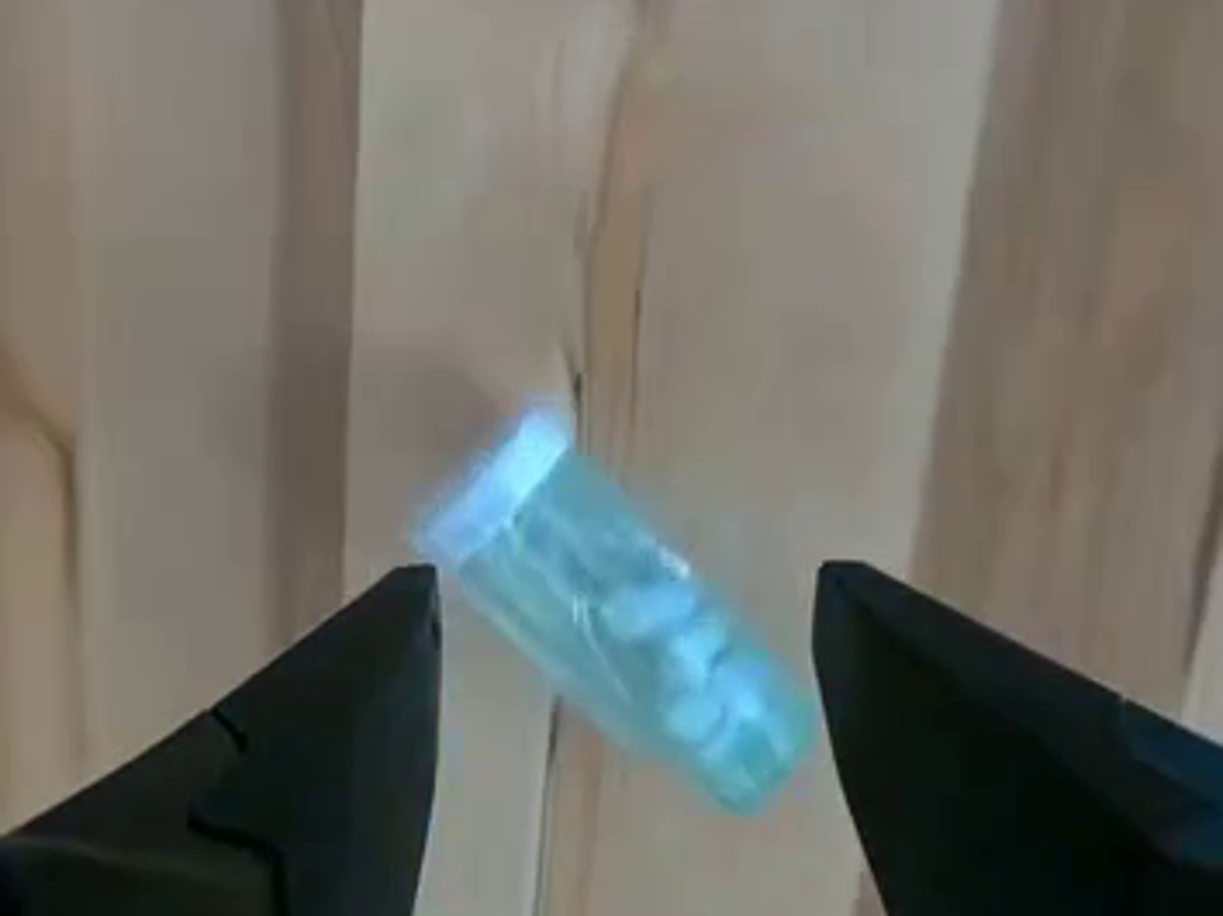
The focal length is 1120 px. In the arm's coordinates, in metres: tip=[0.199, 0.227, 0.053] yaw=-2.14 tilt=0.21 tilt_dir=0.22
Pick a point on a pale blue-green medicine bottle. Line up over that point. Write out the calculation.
Pale blue-green medicine bottle: at (661, 655)
Where the gripper would land: (674, 452)
Error right in the image ~ -0.001 m
Error up in the image ~ -0.028 m
Image right, in the arm's axes = (cos(yaw), sin(yaw)) = (cos(-2.14), sin(-2.14)) = (-0.539, -0.842)
Image up, in the arm's axes = (-sin(yaw), cos(yaw)) = (0.842, -0.539)
Move = error right * image right + error up * image up = -0.001 * (-0.539, -0.842) + (-0.028) * (0.842, -0.539) = (-0.023, 0.016) m
New position = tip + move = (0.199, 0.227) + (-0.023, 0.016) = (0.176, 0.243) m
Distance to move = sqrt((-0.023)**2 + 0.016**2) = 0.028 m
Lined up before moving (within 0.02 m)? 0.028 >= 0.02, so no
